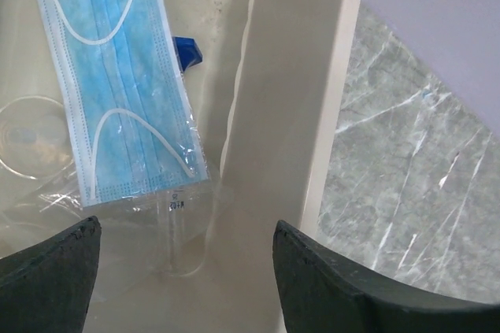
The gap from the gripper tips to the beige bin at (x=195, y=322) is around 0.09 m.
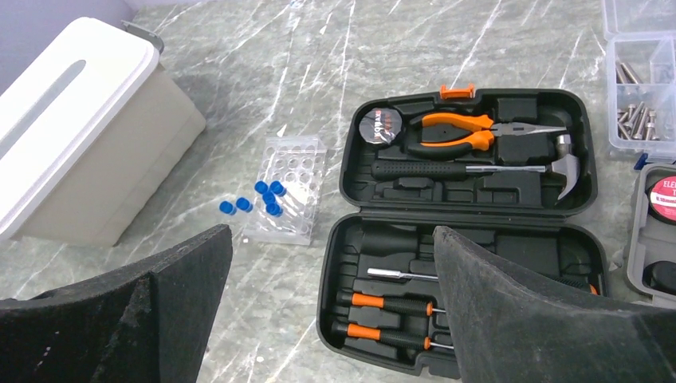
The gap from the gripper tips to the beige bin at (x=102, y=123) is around 0.39 m.
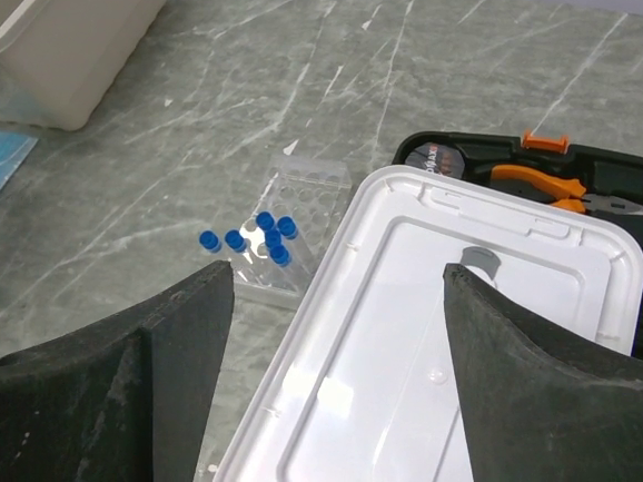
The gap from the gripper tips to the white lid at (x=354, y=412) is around 0.22 m.
